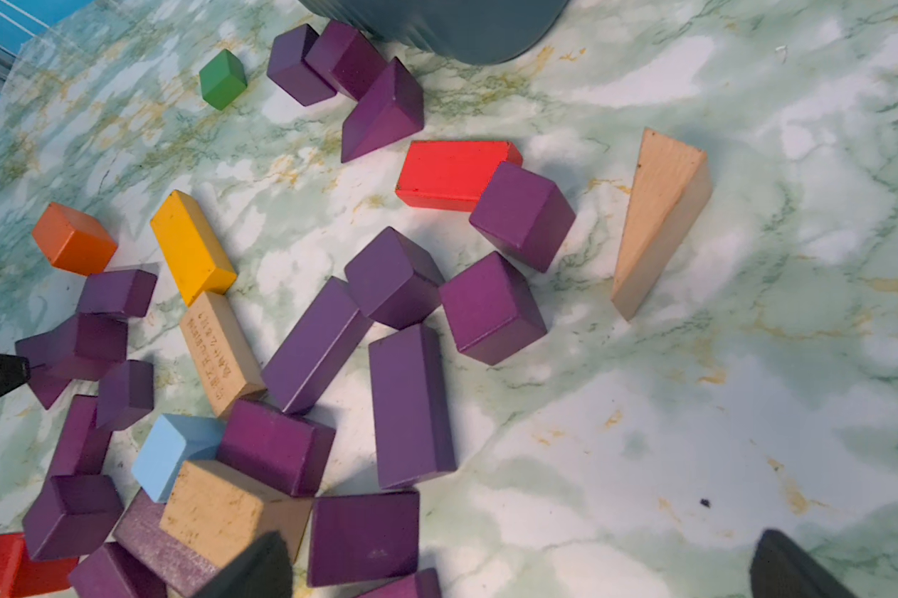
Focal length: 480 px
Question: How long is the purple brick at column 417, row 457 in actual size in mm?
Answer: 60 millimeters

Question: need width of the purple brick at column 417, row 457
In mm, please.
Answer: 32 millimeters

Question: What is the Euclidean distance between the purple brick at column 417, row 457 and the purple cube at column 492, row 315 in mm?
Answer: 63 millimeters

